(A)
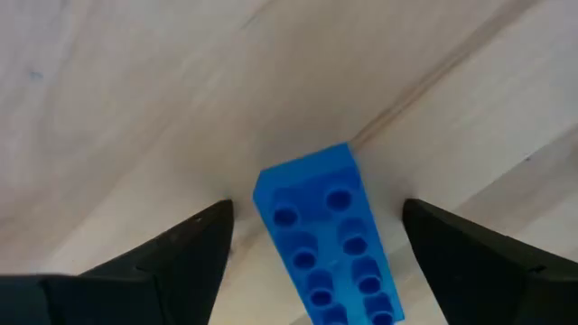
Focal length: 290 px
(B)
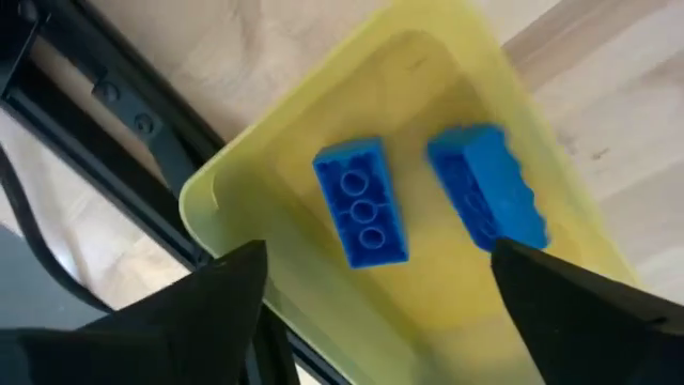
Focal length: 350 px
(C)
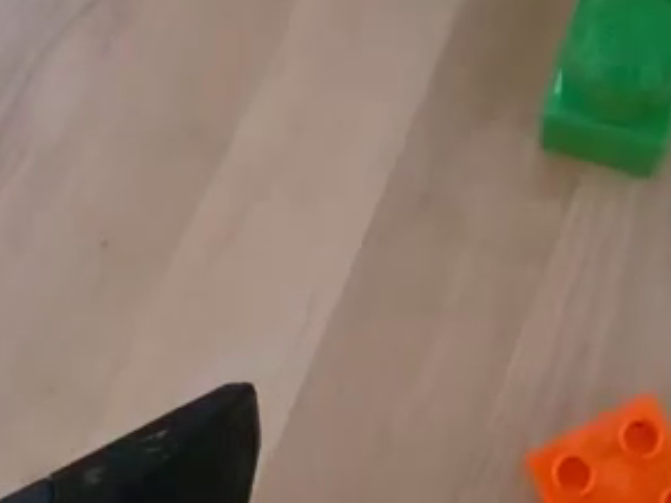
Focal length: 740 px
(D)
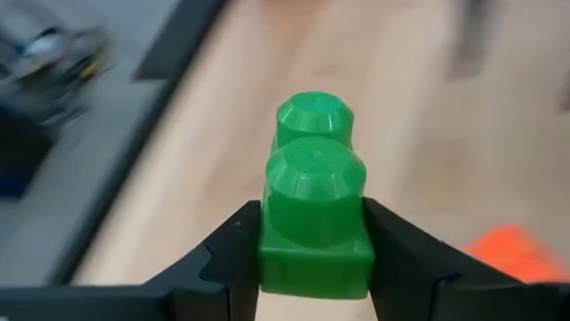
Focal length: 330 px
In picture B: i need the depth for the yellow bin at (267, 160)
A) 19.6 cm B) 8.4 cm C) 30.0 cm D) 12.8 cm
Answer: A) 19.6 cm
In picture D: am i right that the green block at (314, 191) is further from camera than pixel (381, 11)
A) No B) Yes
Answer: A) No
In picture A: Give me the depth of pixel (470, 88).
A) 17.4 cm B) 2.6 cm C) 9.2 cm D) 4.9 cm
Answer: C) 9.2 cm
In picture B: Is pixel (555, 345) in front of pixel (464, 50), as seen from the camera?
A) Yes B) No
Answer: A) Yes
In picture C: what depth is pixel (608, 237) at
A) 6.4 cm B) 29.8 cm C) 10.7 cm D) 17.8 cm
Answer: D) 17.8 cm
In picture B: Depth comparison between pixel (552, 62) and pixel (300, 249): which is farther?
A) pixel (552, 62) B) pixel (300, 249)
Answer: B) pixel (300, 249)
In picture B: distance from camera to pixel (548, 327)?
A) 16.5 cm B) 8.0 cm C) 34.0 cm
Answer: B) 8.0 cm
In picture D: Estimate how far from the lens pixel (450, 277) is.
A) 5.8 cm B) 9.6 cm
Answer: A) 5.8 cm
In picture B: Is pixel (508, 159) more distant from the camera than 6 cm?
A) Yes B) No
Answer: A) Yes
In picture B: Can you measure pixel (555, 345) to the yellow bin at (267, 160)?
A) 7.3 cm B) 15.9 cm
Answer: B) 15.9 cm
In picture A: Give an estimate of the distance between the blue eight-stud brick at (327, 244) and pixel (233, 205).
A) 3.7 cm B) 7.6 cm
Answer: A) 3.7 cm
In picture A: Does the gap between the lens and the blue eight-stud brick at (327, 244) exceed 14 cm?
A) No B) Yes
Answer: A) No
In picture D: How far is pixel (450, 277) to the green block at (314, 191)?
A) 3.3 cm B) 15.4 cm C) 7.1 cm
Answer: A) 3.3 cm
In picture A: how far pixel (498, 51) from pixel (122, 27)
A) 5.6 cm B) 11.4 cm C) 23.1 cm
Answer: B) 11.4 cm
